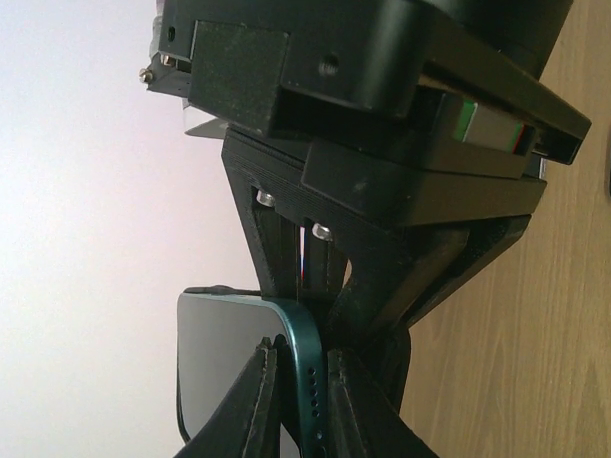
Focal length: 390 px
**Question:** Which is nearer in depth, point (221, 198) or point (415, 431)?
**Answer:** point (415, 431)

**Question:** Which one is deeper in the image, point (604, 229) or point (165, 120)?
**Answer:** point (165, 120)

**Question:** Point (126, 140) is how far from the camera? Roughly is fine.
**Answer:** around 50 cm

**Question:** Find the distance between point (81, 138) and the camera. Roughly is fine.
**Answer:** around 47 cm

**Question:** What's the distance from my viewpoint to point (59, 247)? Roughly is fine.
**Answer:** around 45 cm

